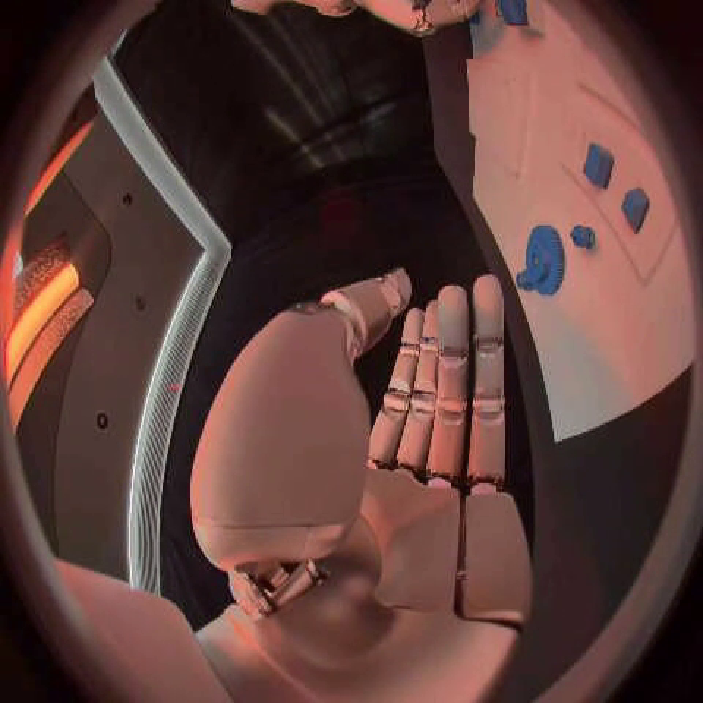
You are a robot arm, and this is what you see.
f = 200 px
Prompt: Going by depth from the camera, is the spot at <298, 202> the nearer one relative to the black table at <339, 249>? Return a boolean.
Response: False

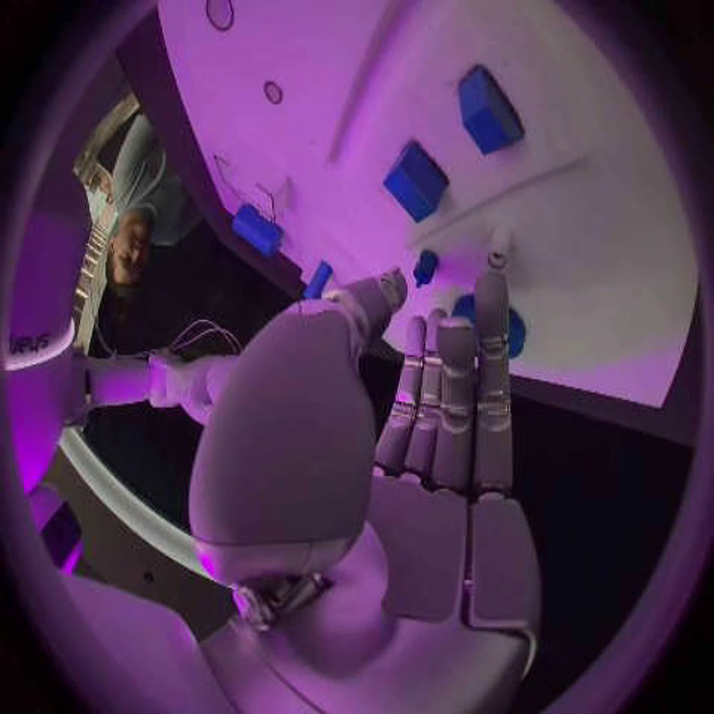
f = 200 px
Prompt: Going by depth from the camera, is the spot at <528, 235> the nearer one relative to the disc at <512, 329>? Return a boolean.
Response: True

